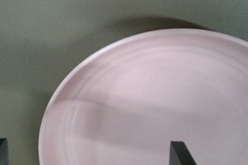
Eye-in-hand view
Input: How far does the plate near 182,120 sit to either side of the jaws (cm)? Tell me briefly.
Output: Looks like 6.8 cm right.
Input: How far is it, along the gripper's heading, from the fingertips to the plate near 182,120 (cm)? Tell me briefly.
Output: 4.6 cm.
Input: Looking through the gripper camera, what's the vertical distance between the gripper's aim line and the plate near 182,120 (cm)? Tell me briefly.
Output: Roughly 0.6 cm up.
